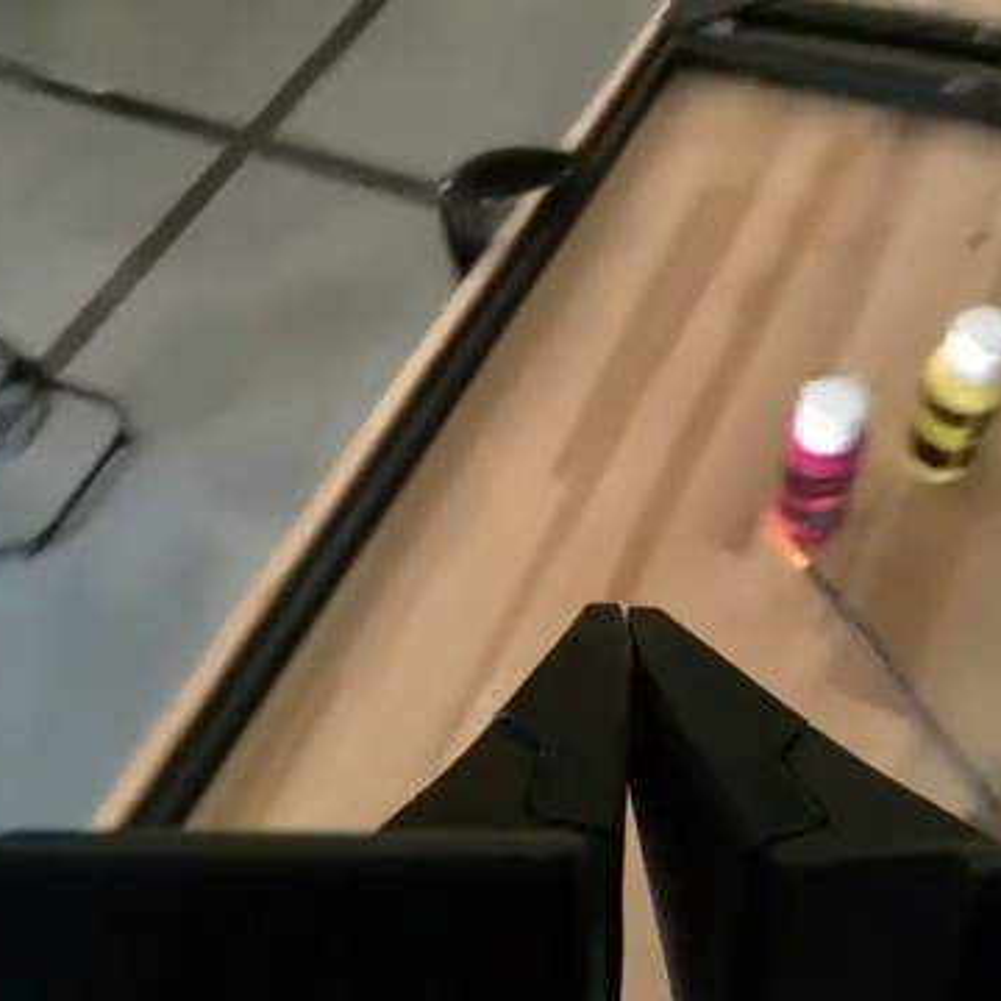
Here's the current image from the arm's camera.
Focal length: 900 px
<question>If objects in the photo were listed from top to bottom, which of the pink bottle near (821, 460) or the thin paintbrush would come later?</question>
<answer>the thin paintbrush</answer>
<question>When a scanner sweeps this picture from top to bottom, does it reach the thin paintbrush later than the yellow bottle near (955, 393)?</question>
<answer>yes</answer>
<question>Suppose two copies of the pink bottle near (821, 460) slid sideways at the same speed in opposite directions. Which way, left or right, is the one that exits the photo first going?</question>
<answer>right</answer>
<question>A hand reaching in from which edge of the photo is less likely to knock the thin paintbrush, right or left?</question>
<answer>left</answer>
